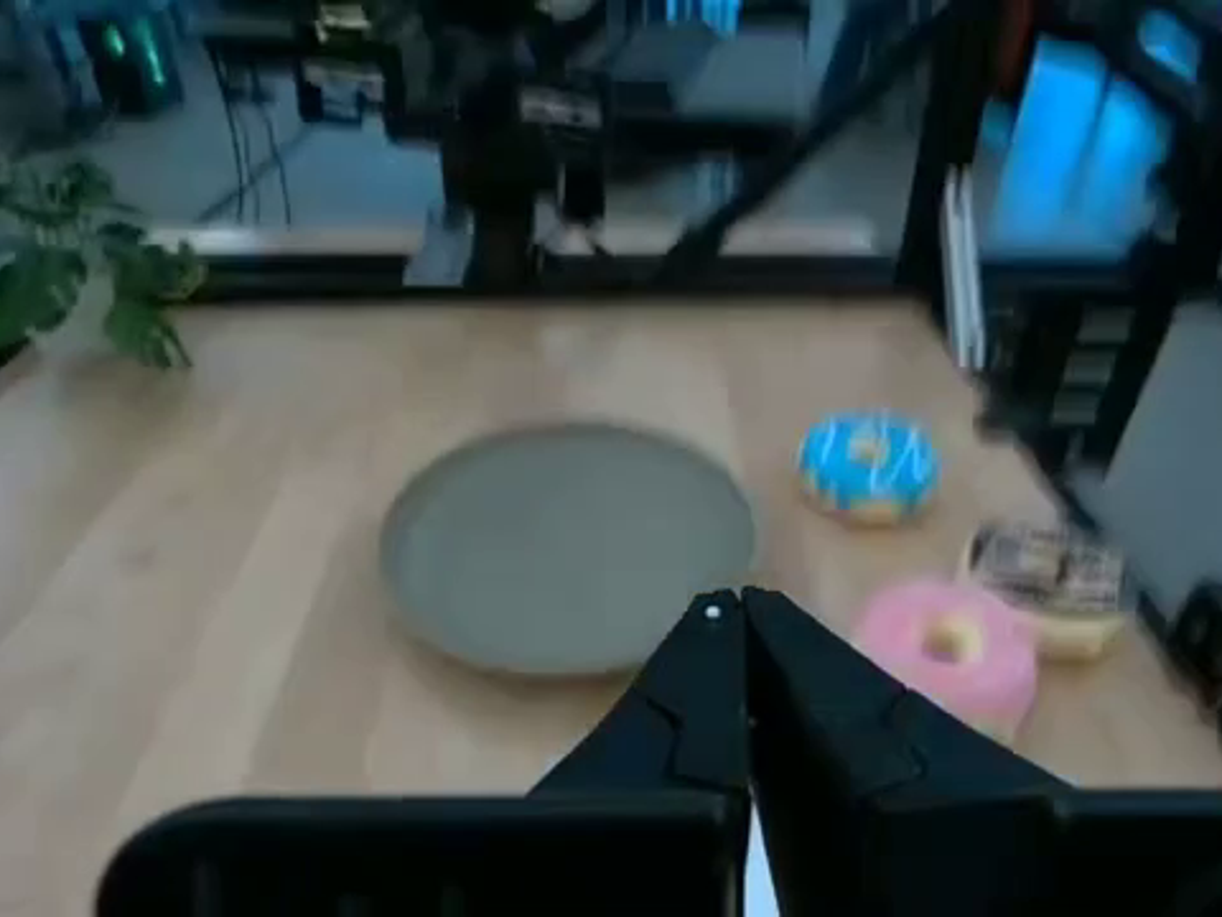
If this image were split down the middle into two tiles, which tile would hold the tiny blue sprinkled donut near [869, 469], right or left?
right
If this picture were projected onto a translucent screen, which side would the tiny blue sprinkled donut near [869, 469] be on for someone watching from behind it: left or right?
left
